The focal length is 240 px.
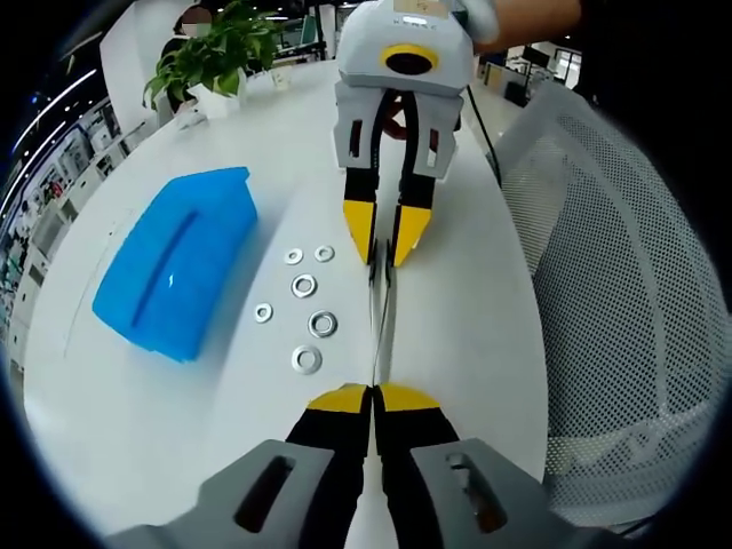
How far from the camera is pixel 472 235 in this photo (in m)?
0.201

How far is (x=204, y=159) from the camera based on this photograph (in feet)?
1.010

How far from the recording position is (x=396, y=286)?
17.3 centimetres

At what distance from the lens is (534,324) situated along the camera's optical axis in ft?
0.502

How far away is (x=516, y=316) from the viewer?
0.158m

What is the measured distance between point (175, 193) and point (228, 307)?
15.8 centimetres

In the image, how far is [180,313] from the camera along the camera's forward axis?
0.396ft

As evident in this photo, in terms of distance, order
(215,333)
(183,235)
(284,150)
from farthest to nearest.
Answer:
(284,150) > (183,235) > (215,333)

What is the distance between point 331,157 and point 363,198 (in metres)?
0.164

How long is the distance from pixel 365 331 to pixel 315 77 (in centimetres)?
96.5

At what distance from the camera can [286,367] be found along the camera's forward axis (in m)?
0.139

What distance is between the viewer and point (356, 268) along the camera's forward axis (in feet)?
0.595

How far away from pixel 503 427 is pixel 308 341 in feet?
0.463

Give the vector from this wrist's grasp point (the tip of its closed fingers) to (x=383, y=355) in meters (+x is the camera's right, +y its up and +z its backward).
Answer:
(0.004, 0.009, -0.030)

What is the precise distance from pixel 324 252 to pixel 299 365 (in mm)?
91

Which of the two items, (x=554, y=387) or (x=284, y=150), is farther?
(x=284, y=150)

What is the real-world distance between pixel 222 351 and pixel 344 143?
6.52 inches

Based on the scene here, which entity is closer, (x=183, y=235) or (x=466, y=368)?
(x=466, y=368)

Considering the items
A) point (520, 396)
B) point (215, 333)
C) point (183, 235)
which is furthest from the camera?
point (183, 235)

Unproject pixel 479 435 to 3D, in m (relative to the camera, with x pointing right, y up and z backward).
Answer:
(0.067, -0.098, -0.114)

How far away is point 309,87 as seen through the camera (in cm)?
54.7

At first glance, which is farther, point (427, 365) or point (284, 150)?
point (284, 150)

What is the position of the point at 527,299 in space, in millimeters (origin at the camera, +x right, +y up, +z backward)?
(126, -19, -165)

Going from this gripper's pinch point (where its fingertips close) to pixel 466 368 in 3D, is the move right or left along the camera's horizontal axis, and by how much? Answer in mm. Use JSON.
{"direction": "right", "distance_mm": 57}

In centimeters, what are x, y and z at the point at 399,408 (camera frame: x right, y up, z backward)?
(1.1, -5.1, -8.3)

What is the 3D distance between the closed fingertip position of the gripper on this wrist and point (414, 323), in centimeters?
5.6

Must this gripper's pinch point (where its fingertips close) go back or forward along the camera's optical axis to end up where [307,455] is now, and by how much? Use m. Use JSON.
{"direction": "back", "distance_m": 0.066}
